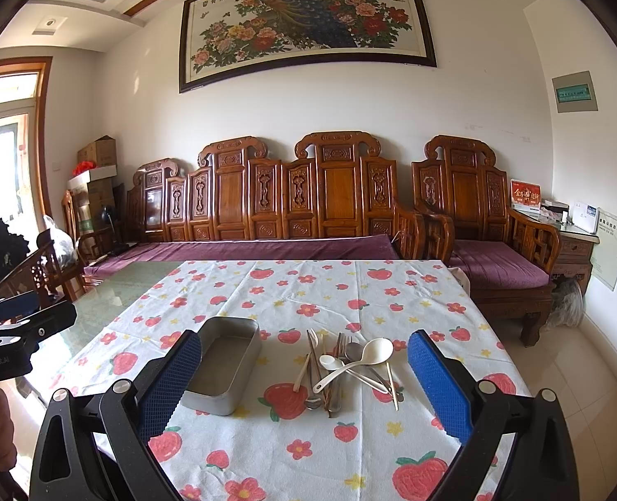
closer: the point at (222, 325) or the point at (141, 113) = point at (222, 325)
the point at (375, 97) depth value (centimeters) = 136
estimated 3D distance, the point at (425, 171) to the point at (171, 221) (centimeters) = 181
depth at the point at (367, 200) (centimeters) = 148
